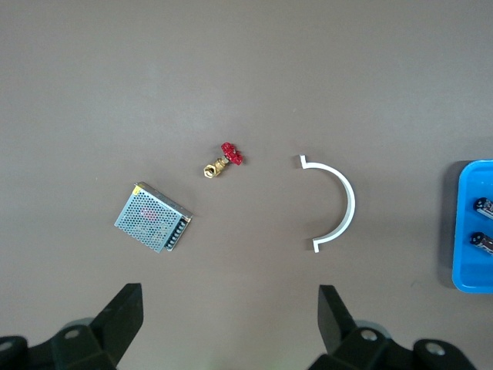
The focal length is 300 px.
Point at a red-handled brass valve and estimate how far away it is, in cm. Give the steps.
Location: (212, 169)
Edge pixels: (208, 177), (236, 149)
Span in pixels = √((236 - 208)² + (177 - 149)²) = 40 px
Physical span ≈ 7.8 cm
Depth = focal length · physical span / span in pixels = 300 · 7.8 / 40 = 58.5 cm
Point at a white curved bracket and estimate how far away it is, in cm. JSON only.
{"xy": [351, 200], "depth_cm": 58.5}
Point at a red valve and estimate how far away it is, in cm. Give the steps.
Location: (233, 156)
Edge pixels: (224, 143), (239, 164)
Span in pixels = √((239 - 224)² + (164 - 143)²) = 26 px
Physical span ≈ 5.0 cm
Depth = focal length · physical span / span in pixels = 300 · 5.0 / 26 = 57.7 cm
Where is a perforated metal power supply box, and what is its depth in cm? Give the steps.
Location: (151, 217)
Edge pixels: (127, 202), (180, 236)
Span in pixels = √((180 - 127)² + (236 - 202)²) = 63 px
Physical span ≈ 12.5 cm
Depth = focal length · physical span / span in pixels = 300 · 12.5 / 63 = 59.5 cm
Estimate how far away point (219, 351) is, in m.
0.680
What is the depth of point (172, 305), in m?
0.669
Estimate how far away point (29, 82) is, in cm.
60.9
